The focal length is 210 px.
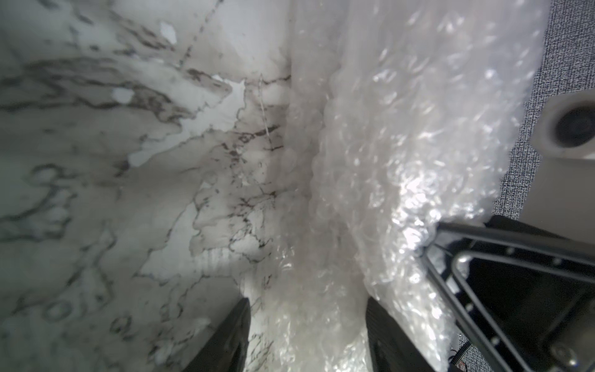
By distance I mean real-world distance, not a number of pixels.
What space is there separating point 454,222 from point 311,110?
7.6 cm

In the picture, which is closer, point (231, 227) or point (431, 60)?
point (431, 60)

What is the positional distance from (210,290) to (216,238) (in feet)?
0.06

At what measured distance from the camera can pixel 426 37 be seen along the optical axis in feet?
0.20

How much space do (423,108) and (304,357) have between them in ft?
0.40

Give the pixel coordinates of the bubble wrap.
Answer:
(402,145)

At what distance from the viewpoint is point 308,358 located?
0.362ft

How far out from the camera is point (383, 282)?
0.09 meters

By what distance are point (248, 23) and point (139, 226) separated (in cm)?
7.8

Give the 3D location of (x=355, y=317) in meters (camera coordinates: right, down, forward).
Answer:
(0.025, 0.058, 0.100)

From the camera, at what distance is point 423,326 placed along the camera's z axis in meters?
0.10

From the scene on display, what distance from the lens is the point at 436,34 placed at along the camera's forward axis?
0.06m

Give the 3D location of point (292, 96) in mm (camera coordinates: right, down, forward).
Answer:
(-5, -39, 94)

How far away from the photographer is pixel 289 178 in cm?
9.9

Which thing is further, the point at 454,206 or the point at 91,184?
the point at 454,206

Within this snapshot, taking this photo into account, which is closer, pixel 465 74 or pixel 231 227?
pixel 465 74

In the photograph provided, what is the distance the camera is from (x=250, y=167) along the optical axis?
0.285 feet

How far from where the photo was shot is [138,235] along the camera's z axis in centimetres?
6.4
